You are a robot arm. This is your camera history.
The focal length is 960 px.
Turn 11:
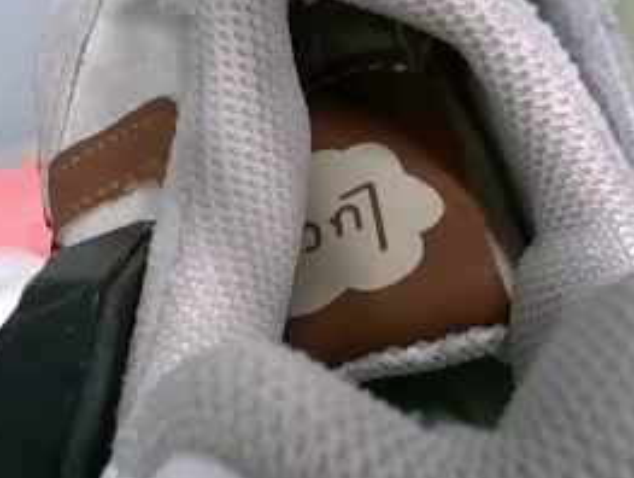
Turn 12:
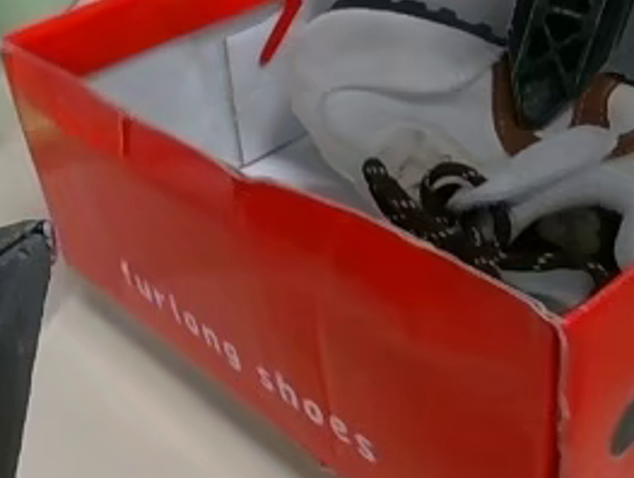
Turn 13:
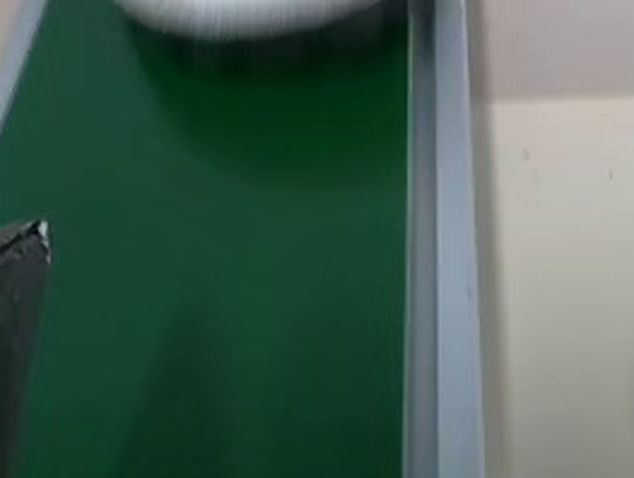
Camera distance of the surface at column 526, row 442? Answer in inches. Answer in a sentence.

It's roughly 7 inches from the lens.

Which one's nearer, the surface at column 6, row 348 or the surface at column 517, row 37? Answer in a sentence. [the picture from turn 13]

It looks like the surface at column 6, row 348 is nearer.

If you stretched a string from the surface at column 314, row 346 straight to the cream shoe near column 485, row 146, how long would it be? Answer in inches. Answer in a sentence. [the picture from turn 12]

That's roughly 3 inches.

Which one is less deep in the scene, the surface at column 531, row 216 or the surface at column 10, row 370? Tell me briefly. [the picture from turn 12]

Going with the surface at column 10, row 370.

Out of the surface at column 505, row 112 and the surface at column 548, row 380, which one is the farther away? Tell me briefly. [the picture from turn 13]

The surface at column 505, row 112, by depth.

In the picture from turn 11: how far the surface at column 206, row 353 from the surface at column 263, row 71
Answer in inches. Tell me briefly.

Around 1 inch, point to point.

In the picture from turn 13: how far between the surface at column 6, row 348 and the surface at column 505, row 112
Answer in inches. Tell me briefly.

About 7 inches.

